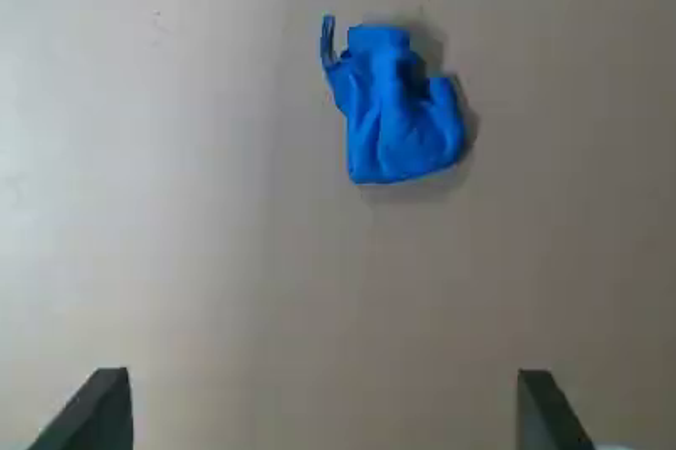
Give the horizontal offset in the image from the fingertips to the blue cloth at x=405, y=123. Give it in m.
right by 0.042
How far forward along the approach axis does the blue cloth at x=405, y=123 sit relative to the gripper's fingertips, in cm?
42.0
